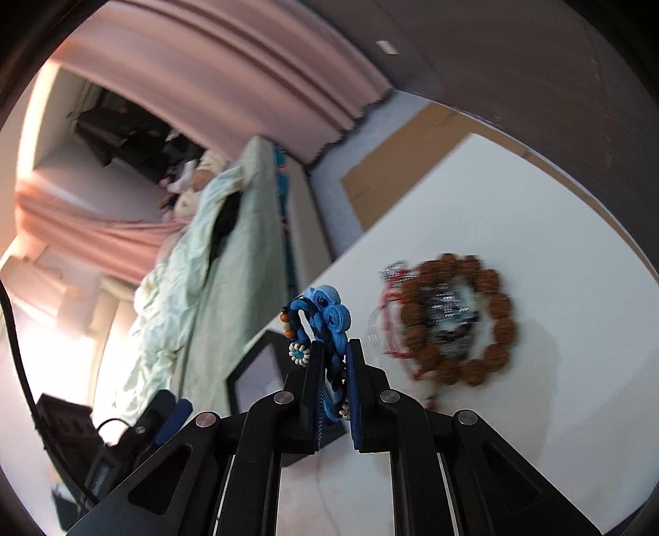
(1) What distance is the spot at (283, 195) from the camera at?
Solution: It's 96.4 centimeters away.
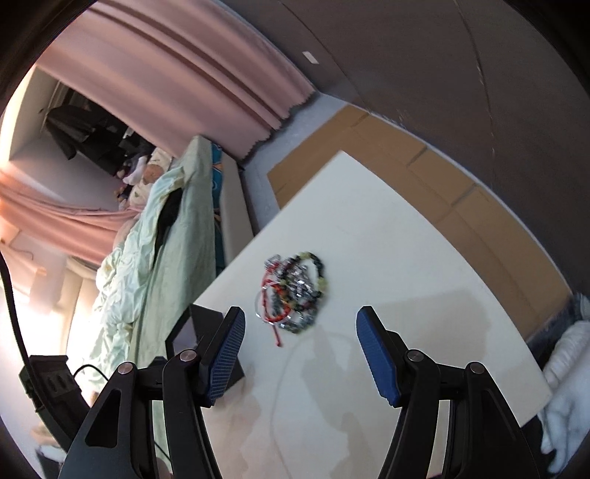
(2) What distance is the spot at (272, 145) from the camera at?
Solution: It's 147.7 centimeters away.
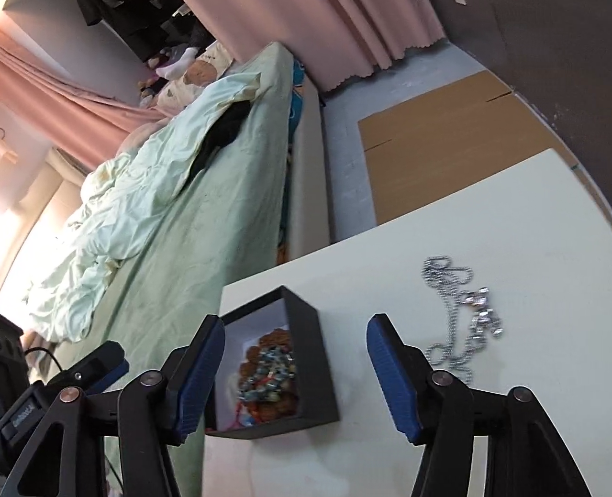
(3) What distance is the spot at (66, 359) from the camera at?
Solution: It's 71.8 centimeters away.
